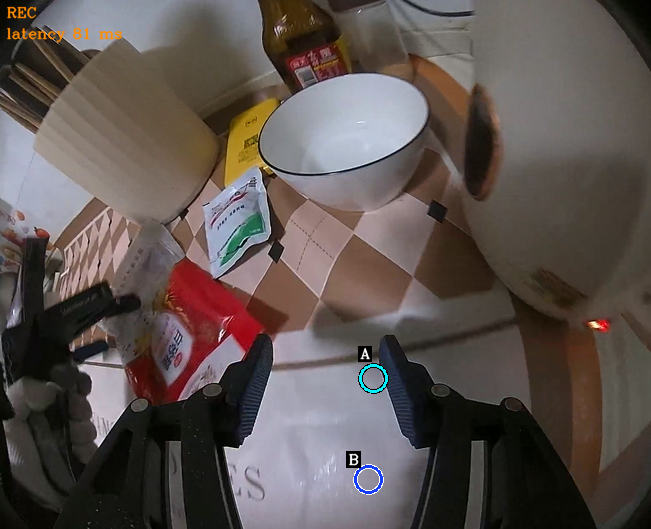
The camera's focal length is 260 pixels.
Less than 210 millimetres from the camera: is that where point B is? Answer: Yes.
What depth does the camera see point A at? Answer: 136 millimetres.
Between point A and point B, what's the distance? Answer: 67 millimetres.
